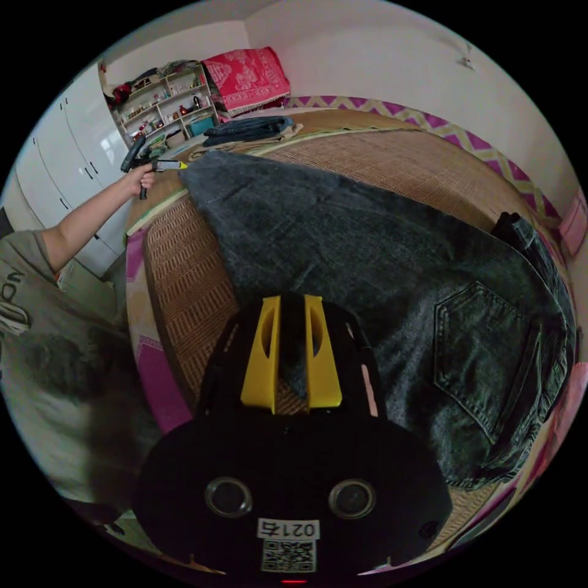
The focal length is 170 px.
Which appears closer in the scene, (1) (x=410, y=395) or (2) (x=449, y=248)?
(1) (x=410, y=395)

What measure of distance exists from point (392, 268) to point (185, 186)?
71.2 centimetres

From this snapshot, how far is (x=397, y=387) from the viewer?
0.173m

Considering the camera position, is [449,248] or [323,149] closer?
[449,248]

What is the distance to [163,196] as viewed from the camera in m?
0.497

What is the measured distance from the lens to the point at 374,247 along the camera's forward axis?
0.855 ft

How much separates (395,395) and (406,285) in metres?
0.152

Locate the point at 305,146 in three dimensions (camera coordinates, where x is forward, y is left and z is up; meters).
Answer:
(0.528, -0.035, 0.603)

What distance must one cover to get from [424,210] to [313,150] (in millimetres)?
460

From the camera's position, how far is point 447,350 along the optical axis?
0.180 metres

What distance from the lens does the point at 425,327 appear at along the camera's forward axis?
19.7cm

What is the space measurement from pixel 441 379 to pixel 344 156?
652 millimetres

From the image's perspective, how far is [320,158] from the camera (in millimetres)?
451

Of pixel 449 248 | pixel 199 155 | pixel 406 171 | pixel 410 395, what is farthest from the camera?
pixel 199 155

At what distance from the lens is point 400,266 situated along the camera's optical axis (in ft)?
0.795

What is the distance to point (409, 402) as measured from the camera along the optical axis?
0.549 feet

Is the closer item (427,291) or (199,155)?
(427,291)

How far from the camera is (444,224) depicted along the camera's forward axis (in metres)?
0.263

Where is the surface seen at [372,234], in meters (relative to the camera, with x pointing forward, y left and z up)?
(0.271, -0.131, 0.111)

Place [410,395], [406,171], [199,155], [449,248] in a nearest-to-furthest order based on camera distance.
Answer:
[410,395]
[449,248]
[406,171]
[199,155]

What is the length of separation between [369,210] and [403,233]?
0.081m

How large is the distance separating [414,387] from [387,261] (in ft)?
0.610

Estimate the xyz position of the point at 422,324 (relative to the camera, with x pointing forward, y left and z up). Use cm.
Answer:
(19.8, -17.1, -3.5)
